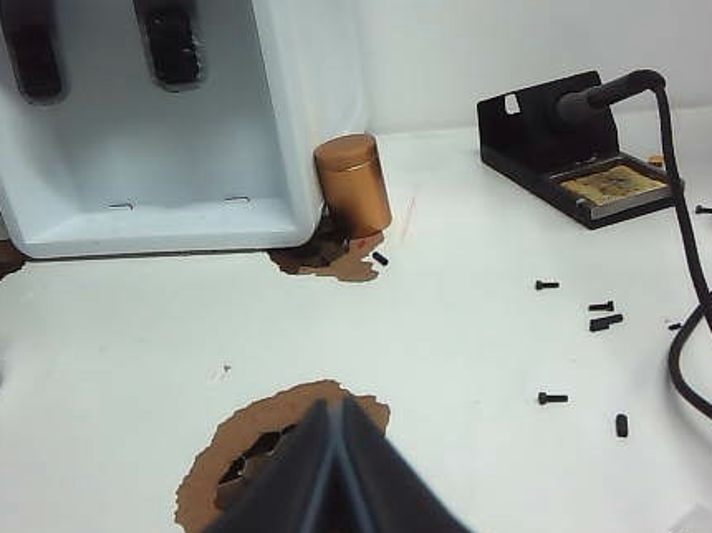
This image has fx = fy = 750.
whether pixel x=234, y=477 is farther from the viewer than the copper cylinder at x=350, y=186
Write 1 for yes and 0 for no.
0
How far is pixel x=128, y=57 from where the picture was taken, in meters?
I'd say 0.523 m.
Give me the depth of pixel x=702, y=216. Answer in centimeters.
Maybe 51.5 cm.
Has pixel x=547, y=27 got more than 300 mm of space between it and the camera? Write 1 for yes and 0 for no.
1
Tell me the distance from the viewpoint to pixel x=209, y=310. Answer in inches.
It's about 19.7 in away.
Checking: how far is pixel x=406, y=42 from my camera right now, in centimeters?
The camera is 72.0 cm from pixel x=406, y=42.
